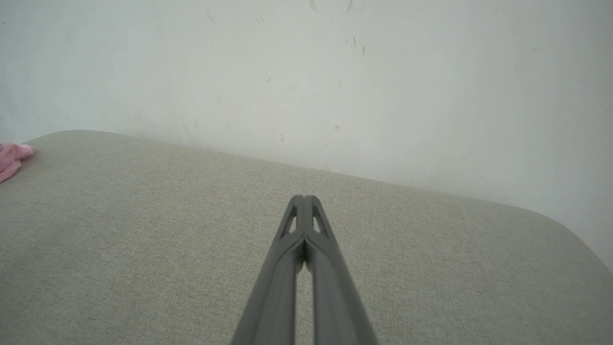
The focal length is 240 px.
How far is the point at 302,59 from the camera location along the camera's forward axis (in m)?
0.453

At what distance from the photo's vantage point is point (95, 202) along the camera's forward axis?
0.305 metres

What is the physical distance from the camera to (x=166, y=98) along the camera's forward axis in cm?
58.4

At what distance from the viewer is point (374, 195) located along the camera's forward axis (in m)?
0.377

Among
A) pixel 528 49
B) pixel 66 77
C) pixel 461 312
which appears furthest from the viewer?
pixel 66 77

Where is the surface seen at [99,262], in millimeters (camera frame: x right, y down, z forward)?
(-209, 93, 234)

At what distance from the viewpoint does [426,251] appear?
285mm

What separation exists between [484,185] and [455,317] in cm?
39.0

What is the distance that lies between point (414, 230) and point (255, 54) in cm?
42.8

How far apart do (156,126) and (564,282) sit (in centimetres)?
85.3

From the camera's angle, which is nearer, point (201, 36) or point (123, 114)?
point (201, 36)

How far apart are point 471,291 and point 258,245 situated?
23.6 cm

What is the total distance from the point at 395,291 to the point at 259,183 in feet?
0.778

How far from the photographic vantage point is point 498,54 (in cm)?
36.8

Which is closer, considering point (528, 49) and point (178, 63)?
point (528, 49)

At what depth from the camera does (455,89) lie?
41.4cm

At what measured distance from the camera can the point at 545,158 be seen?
0.436 metres

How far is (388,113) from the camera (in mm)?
469

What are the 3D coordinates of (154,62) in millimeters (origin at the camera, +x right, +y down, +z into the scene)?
(-345, -252, 535)

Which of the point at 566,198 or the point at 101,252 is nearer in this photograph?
the point at 101,252

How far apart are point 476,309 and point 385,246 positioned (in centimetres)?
10.4

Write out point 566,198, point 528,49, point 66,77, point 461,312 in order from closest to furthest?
point 461,312
point 528,49
point 566,198
point 66,77

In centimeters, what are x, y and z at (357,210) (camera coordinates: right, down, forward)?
(7.6, 5.6, 33.8)
